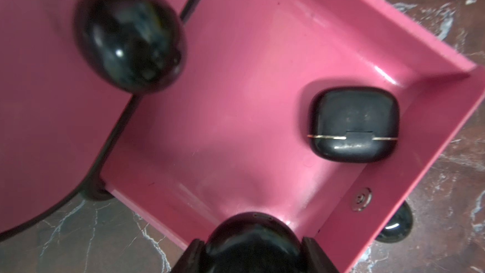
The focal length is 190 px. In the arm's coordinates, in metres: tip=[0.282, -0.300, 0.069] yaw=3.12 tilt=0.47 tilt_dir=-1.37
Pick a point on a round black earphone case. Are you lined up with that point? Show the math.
Round black earphone case: at (253, 262)
Spot straight below the gripper: (252, 245)
Error right in the picture: about 0.003 m
Error up in the picture: about 0.007 m (measured in the arm's xy plane; from this camera angle, the point appears below the landing spot)
Picture right, in the arm's axes = (cos(yaw), sin(yaw)) = (cos(3.12), sin(3.12)) = (-1.000, 0.022)
Picture up, in the arm's axes = (-sin(yaw), cos(yaw)) = (-0.022, -1.000)
Move = error right * picture right + error up * picture up = 0.003 * (-1.000, 0.022) + 0.007 * (-0.022, -1.000) = (-0.003, -0.007) m
New position = tip + move = (0.282, -0.300) + (-0.003, -0.007) = (0.279, -0.307) m
Length of the move = sqrt((-0.003)^2 + (-0.007)^2) = 0.008 m
Lined up (within 0.02 m)? 0.008 < 0.02, so yes
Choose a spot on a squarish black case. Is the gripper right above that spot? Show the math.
Squarish black case: at (354, 124)
Spot straight below the gripper: (252, 245)
Error right in the picture: about 0.058 m
Error up in the picture: about 0.057 m
Picture right, in the arm's axes = (cos(yaw), sin(yaw)) = (cos(3.12), sin(3.12)) = (-1.000, 0.022)
Picture up, in the arm's axes = (-sin(yaw), cos(yaw)) = (-0.022, -1.000)
Move = error right * picture right + error up * picture up = 0.058 * (-1.000, 0.022) + 0.057 * (-0.022, -1.000) = (-0.059, -0.056) m
New position = tip + move = (0.282, -0.300) + (-0.059, -0.056) = (0.223, -0.356) m
Length of the move = sqrt((-0.059)^2 + (-0.056)^2) = 0.081 m
Lined up (within 0.02 m)? 0.081 >= 0.02, so no
